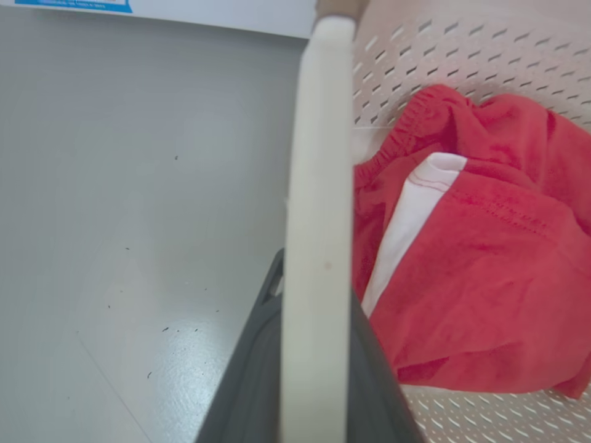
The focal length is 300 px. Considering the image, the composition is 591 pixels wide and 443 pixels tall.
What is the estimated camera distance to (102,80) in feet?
0.65

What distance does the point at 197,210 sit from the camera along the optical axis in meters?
0.19

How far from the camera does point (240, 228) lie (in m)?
0.19

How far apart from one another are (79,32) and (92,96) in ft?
0.14

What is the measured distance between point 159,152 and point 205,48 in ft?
0.23

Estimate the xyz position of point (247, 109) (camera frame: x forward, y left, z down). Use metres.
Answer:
(0.193, 0.030, -0.069)

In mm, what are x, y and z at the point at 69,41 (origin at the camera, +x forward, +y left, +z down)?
(198, 144, -114)

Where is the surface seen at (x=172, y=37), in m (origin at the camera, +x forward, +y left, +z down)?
(0.193, 0.076, -0.114)

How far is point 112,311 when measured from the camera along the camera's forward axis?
183 millimetres

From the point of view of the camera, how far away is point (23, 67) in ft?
0.64

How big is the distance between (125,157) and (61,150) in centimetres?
4.0

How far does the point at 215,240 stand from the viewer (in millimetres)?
189

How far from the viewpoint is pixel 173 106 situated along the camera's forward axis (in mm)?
197

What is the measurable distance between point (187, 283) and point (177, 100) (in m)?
0.11

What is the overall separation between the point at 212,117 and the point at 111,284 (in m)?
0.12

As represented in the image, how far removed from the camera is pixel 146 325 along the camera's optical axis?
0.603ft

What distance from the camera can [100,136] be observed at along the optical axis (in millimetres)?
196

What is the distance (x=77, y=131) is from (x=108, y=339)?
13.0 centimetres
